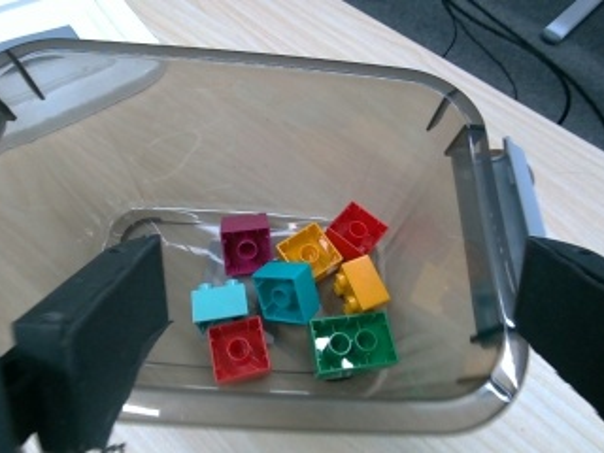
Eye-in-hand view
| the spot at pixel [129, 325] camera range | 72 millimetres |
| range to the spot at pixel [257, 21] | 411 millimetres |
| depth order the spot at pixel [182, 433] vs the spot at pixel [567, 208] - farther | the spot at pixel [567, 208] |
